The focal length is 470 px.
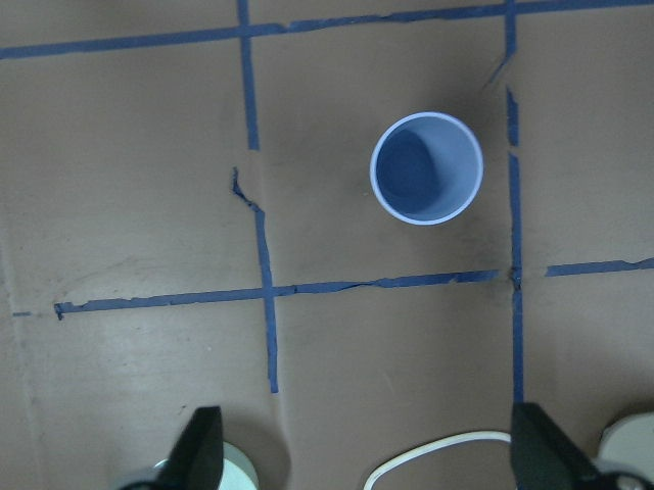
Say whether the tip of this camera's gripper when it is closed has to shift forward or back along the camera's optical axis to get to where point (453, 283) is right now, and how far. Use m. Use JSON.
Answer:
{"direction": "forward", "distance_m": 0.290}

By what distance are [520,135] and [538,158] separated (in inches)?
1.07

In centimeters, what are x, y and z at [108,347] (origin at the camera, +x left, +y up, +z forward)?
(21.9, -10.4, 46.0)

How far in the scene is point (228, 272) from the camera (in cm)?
44.9

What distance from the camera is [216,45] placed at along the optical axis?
42.1cm

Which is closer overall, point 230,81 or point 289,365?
point 230,81

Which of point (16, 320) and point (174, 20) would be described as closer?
point (174, 20)

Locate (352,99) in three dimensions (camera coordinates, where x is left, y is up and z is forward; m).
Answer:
(-0.017, 0.129, 0.428)

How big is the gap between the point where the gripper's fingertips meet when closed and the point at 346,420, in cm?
33.0

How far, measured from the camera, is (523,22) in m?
0.417

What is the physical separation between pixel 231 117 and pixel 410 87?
16.4cm

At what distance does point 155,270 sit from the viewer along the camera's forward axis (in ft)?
1.474

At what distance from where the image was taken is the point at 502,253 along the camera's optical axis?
1.461ft

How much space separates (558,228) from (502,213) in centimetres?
5.5

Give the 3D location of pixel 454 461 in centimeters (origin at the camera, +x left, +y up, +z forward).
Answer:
(-12.1, -22.1, 47.2)

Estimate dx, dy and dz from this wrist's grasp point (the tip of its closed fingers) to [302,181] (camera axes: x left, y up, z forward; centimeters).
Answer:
(3.9, 11.6, 27.8)

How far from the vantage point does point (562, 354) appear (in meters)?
0.458

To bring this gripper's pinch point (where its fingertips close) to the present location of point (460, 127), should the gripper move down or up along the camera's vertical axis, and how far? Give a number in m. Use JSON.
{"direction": "up", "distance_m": 0.140}

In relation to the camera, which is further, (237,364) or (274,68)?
(237,364)

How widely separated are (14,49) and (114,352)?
0.966ft

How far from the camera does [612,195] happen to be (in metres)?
0.437

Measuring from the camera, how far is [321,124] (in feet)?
1.413

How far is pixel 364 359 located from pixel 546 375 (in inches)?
7.02

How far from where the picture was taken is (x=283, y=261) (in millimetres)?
448

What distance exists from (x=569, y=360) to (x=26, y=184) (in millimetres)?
544
